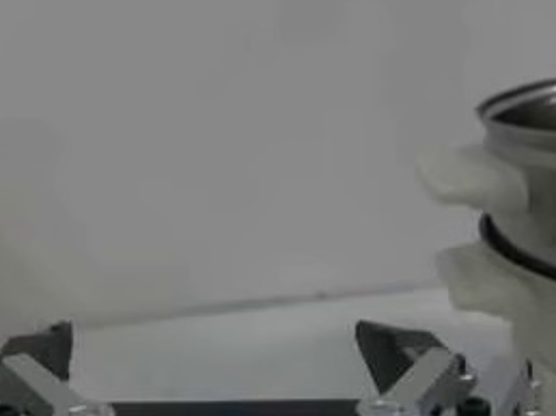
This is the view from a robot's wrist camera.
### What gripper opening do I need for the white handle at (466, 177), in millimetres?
The white handle at (466, 177): about 51 mm.

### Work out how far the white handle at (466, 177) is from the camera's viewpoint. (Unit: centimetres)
Its depth is about 37.2 cm.

